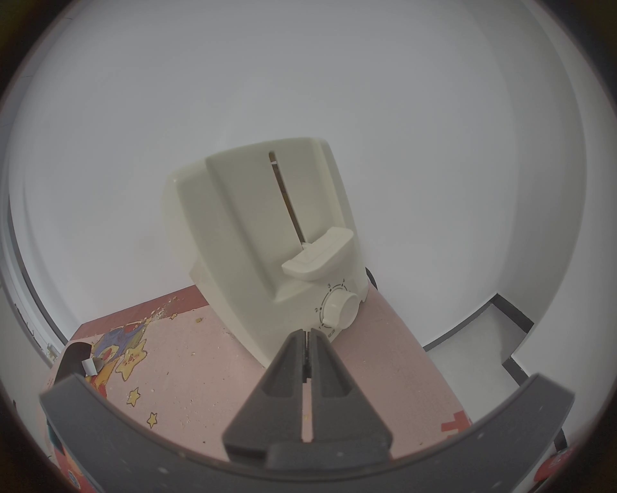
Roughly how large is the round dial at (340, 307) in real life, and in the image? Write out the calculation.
True size ~ 2.9 cm
Endpoints: (334, 328), (346, 290)
Size in the image = sqrt((346 - 334)**2 + (328 - 290)**2) = 40 px
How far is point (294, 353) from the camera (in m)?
0.07
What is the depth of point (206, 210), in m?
0.07
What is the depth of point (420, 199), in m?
0.33
